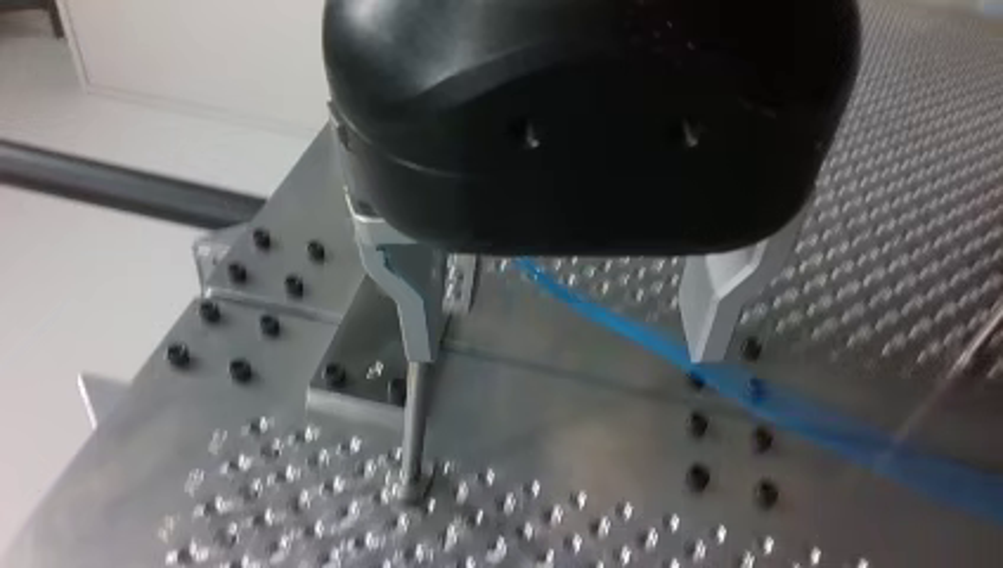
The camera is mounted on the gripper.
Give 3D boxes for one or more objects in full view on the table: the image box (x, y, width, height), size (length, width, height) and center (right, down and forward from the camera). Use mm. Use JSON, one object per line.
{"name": "metal rod", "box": [400, 362, 28, 140], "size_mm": [21, 10, 59], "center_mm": [-34, 61, 286]}

